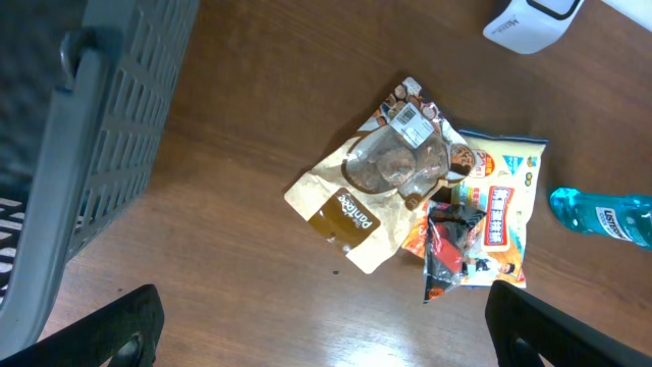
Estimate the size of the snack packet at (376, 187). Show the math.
True span ≈ 22.1 cm
Opposite edges: (325, 236), (446, 121)
Span in the image = sqrt((446 - 325)^2 + (236 - 121)^2) = 167 px
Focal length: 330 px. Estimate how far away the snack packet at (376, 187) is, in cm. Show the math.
Distance = focal length * true span / span in the image = 330 * 22.1 / 167 = 43.7 cm
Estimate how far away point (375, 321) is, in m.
0.473
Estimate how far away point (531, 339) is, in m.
0.075
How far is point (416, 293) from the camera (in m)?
0.482
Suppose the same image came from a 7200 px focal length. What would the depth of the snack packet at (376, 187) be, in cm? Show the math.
Distance = focal length * true span / span in the image = 7200 * 22.1 / 167 = 952.8 cm
